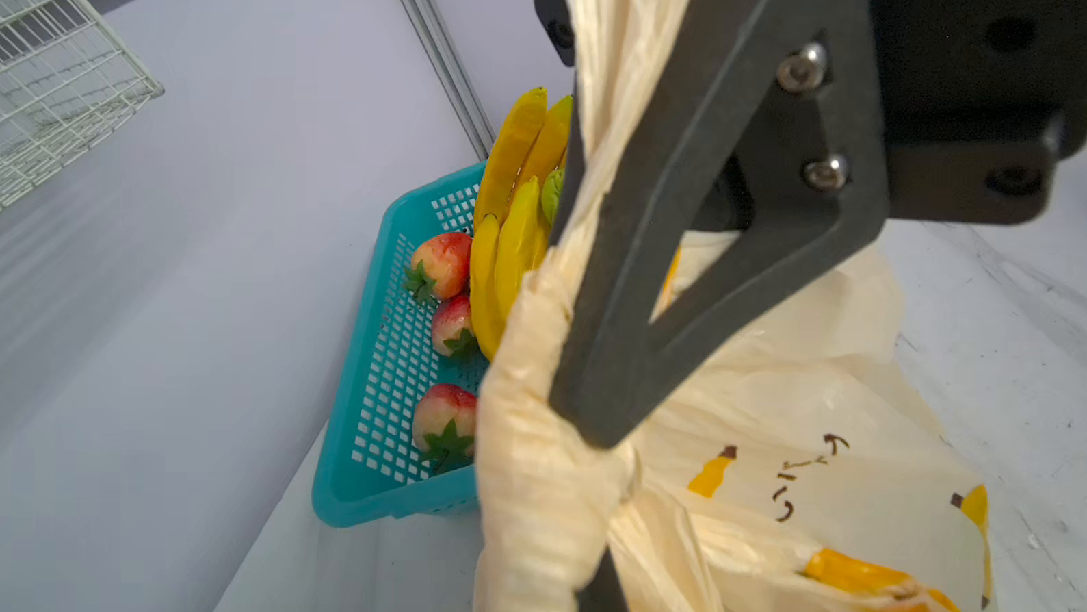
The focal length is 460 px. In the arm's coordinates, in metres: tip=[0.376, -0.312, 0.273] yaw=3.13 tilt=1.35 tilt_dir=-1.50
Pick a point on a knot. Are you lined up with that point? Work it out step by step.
Knot: pixel (548, 483)
Spot straight below the gripper: (564, 530)
Offset right in the image: about 0.008 m (as if seen from straight overhead; perspective puts the point's pixel left of the landing spot)
Offset up in the image: about -0.006 m (as if seen from straight overhead; perspective puts the point's pixel above the landing spot)
Image right, in the arm's axes = (cos(yaw), sin(yaw)) = (cos(3.13), sin(3.13)) = (-1.000, 0.012)
Image up, in the arm's axes = (-sin(yaw), cos(yaw)) = (-0.012, -1.000)
Move = offset right * image right + offset up * image up = 0.008 * (-1.000, 0.012) + (-0.006) * (-0.012, -1.000) = (-0.008, 0.006) m
Goal = tip + move = (0.376, -0.312) + (-0.008, 0.006) = (0.368, -0.306) m
Distance to move = sqrt((-0.008)^2 + 0.006^2) = 0.010 m
Lined up (within 0.02 m)? 0.010 < 0.02, so yes
